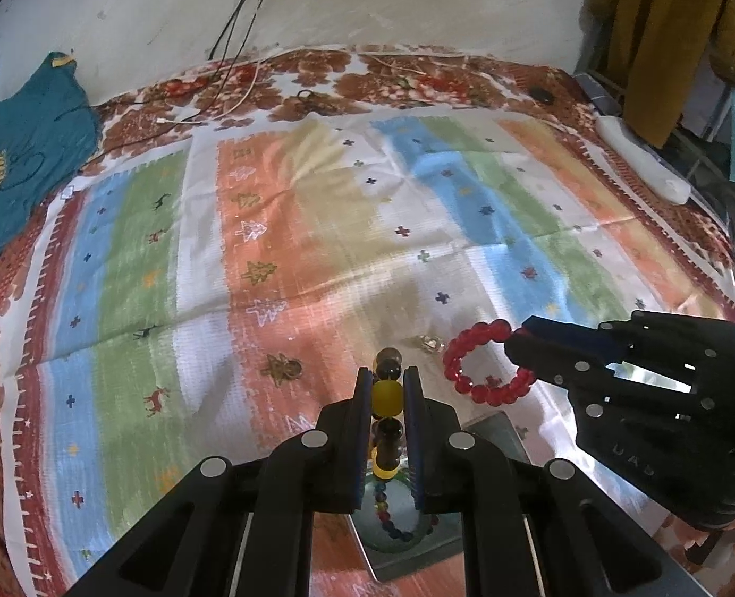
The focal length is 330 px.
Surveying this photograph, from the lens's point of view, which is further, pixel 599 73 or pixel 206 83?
pixel 599 73

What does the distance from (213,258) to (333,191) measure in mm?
197

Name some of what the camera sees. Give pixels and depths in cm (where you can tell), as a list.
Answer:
- teal garment (31, 151)
- metal box (411, 523): 22.7 cm
- yellow-and-dark bead bracelet (387, 398)
- striped rug (328, 225): 41.6 cm

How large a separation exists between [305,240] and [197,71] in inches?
28.88

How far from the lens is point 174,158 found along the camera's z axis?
48.9 centimetres

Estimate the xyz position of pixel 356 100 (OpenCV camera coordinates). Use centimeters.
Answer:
(-3.1, -46.2, 66.3)

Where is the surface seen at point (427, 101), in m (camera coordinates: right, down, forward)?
(0.144, -0.496, 0.704)

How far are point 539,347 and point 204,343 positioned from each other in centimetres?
29.5

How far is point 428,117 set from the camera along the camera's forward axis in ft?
2.122

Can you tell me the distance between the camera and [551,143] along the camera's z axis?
680 millimetres

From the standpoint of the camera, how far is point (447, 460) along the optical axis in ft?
0.237

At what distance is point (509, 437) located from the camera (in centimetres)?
21.7

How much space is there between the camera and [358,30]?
28.16 inches

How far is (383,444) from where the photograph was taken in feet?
0.361

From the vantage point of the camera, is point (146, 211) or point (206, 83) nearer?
point (146, 211)

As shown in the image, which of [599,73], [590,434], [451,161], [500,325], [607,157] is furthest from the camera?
[599,73]

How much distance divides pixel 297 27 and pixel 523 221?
804mm

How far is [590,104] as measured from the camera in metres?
0.807
